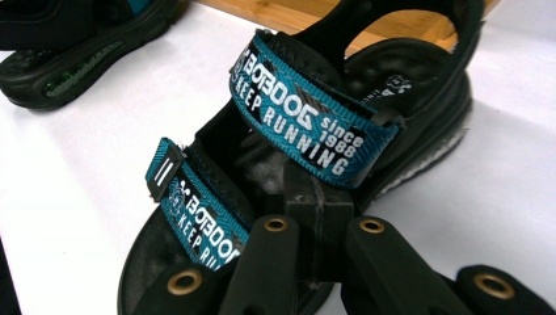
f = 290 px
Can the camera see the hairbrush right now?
no
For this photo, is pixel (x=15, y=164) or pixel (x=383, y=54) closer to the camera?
That would be pixel (x=383, y=54).
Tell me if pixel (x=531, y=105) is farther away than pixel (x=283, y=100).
yes
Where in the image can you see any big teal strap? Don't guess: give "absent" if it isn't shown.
(x=308, y=125)
